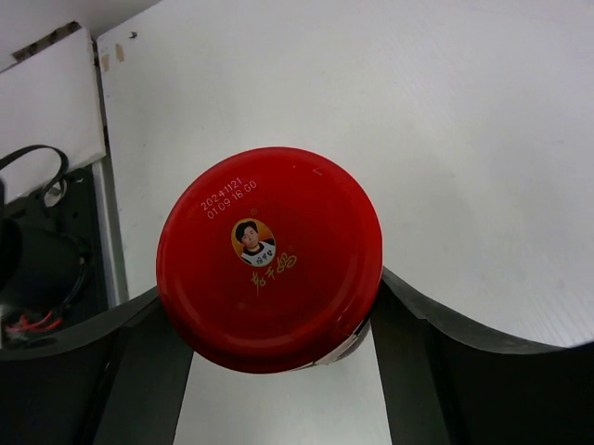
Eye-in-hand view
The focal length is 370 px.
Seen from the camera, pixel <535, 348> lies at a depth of 6 centimeters.
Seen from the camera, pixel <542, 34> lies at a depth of 26 centimeters.
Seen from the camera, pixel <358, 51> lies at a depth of 30 centimeters.
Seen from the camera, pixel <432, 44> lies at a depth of 28 centimeters.
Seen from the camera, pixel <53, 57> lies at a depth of 42 centimeters.
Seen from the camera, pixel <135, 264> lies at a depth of 29 centimeters.
